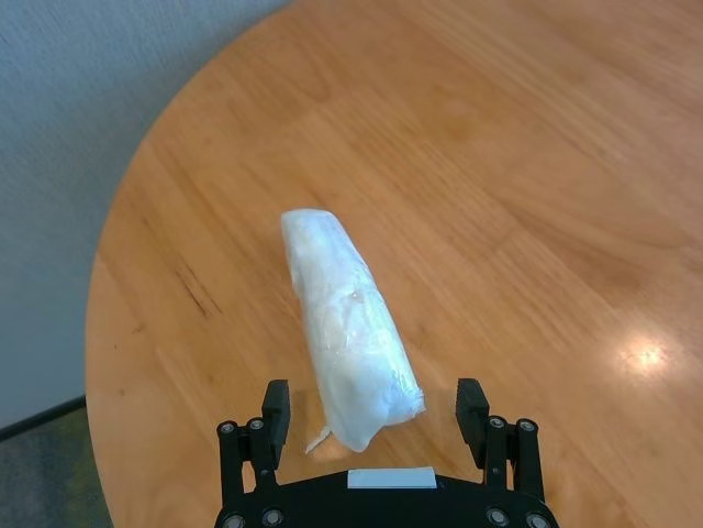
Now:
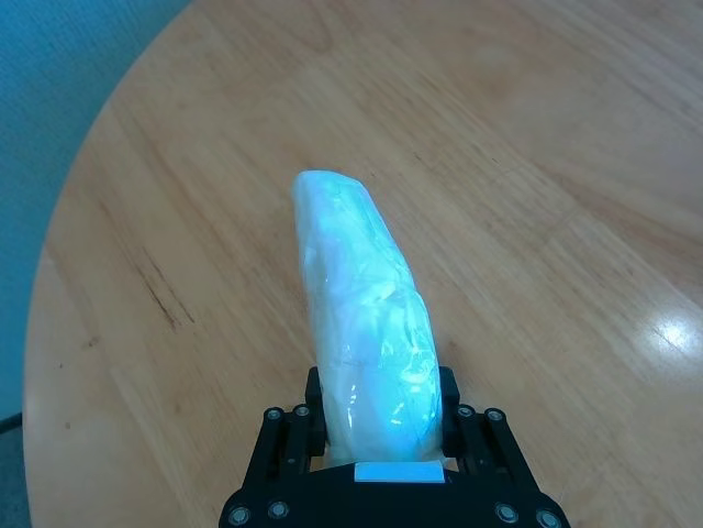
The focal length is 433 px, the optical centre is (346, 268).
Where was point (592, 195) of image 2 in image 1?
[530, 217]
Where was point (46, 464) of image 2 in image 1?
[106, 422]
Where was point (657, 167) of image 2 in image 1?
[578, 197]
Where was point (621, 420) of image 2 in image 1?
[546, 384]
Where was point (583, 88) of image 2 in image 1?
[525, 135]
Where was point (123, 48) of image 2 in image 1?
[150, 90]
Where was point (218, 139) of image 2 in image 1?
[238, 169]
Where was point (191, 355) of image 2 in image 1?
[220, 338]
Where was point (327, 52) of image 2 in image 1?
[326, 101]
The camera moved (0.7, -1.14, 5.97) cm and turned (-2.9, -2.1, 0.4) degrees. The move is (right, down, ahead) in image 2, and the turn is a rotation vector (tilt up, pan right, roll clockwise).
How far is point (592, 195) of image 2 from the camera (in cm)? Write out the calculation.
In image 1: (530, 217)
Lens distortion: small
Corrected for the turn = (530, 217) rotated by (2.9, 2.1, -0.4) degrees = (550, 192)
Disparity in x = 550 − 592 = -42 px
Pixels from centre = 550 − 346 = 204 px
Depth = (focal length × move right − pixels from centre × move ahead) ÷ disparity = (433 × 0.7 − 204 × 5.97) ÷ (-42) = (303.1 − 1217.88) ÷ (-42) = -914.78 ÷ (-42) = 21.8 cm
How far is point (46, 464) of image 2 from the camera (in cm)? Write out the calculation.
In image 1: (106, 422)
Lens distortion: small
Corrected for the turn = (106, 422) rotated by (2.9, 2.1, -0.4) degrees = (131, 397)
Disparity in x = 131 − 46 = 85 px
Pixels from centre = 131 − 346 = -215 px
Depth = (focal length × move right − pixels from centre × move ahead) ÷ disparity = (433 × 0.7 − (-215) × 5.97) ÷ 85 = (303.1 − (-1283.55)) ÷ 85 = 1586.65 ÷ 85 = 18.7 cm
